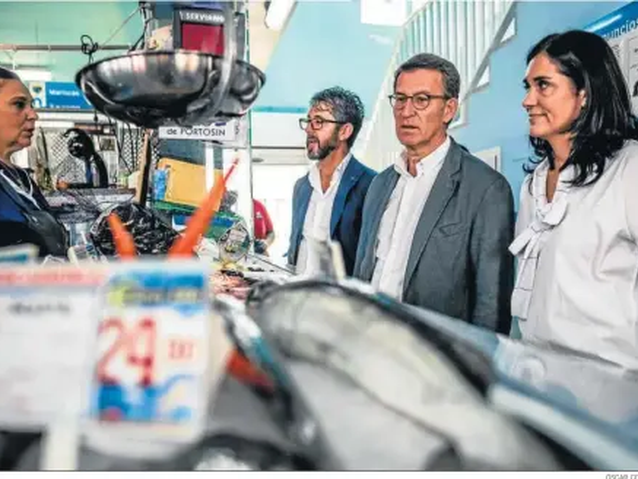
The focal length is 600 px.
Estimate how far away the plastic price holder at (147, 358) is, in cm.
55.5
